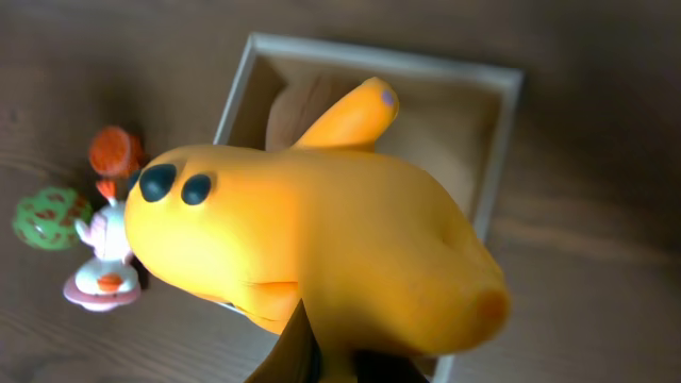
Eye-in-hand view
Input: which is deeper the surface at (621, 22) or the surface at (209, 40)
Output: The surface at (209, 40).
Input: which is deeper the surface at (38, 233) or the surface at (248, 109)
Output: The surface at (38, 233).
Input: what is distance of the surface at (637, 185) to the camera
Output: 10.4 in.
Input: Please report the distance between the lens and the surface at (547, 56).
Output: 11.7 in.
Input: the depth at the surface at (487, 196)?
Output: 11.4 in.
Input: Estimate the true distance between the surface at (38, 233) and the surface at (621, 22).
Output: 21.9 in.
